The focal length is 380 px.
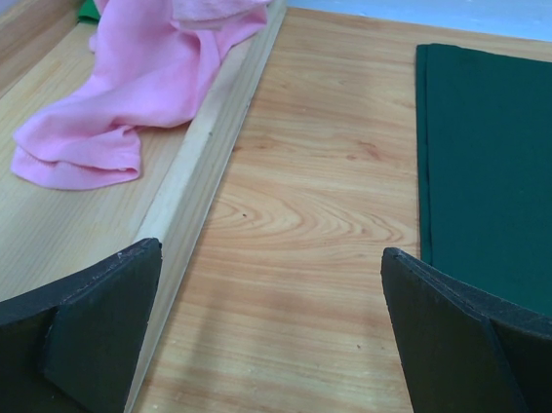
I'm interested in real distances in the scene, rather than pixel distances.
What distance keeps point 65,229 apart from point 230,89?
0.497 ft

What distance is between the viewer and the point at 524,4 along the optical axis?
445mm

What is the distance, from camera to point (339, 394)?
0.204 metres

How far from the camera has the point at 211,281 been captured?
0.243m

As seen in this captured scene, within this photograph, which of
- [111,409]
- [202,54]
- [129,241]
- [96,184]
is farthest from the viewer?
[202,54]

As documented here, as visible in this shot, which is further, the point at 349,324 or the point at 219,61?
the point at 219,61

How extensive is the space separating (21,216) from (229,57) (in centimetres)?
19.3

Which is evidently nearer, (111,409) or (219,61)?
(111,409)

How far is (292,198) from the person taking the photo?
0.942ft

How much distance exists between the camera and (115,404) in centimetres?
11.0

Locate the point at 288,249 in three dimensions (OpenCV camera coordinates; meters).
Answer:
(0.008, 0.029, 0.260)

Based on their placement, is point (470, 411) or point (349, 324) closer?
point (470, 411)

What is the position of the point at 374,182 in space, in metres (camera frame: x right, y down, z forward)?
(0.077, -0.019, 0.300)

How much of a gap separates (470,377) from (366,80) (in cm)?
34.7

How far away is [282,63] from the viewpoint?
39.9cm

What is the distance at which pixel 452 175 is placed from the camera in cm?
30.2

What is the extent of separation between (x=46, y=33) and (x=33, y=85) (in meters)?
0.066

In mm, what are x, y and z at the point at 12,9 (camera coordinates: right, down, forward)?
(-244, -182, 345)

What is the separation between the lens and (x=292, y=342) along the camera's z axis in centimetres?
22.1

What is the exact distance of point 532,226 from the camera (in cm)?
27.4

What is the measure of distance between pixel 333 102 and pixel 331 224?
0.467 feet

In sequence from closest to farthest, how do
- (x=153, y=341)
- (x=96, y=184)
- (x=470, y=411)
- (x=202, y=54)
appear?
(x=470, y=411) < (x=153, y=341) < (x=96, y=184) < (x=202, y=54)

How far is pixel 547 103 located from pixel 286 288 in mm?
319
